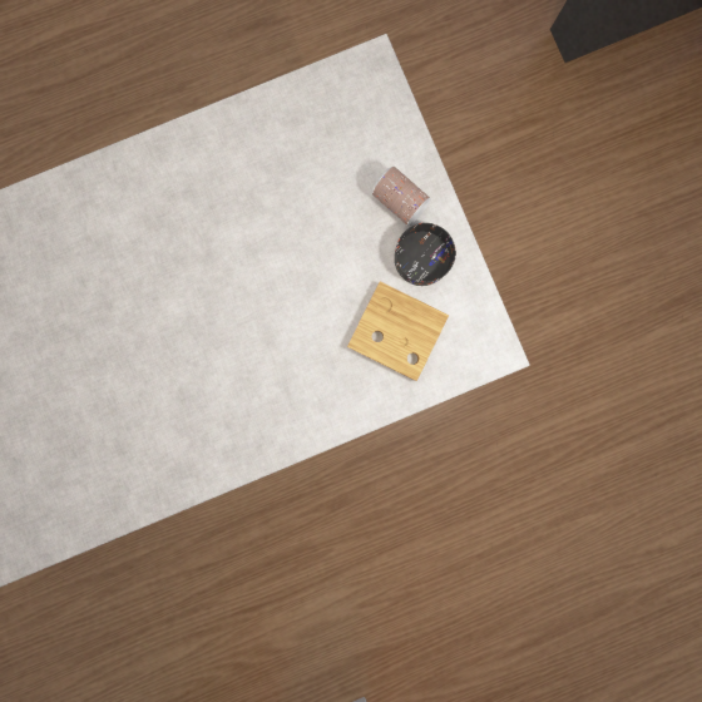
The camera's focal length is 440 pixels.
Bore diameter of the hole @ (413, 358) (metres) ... 0.03
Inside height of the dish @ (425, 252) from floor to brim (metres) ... 0.05
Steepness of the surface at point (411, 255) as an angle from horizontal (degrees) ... 0
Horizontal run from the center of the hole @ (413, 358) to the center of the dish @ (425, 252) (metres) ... 0.22
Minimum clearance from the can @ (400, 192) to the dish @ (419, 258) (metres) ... 0.01
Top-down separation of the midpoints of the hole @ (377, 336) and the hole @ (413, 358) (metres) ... 0.09
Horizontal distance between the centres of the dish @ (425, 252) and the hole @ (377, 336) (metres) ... 0.20
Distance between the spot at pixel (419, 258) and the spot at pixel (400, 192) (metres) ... 0.15
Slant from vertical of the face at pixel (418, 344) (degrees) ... 90
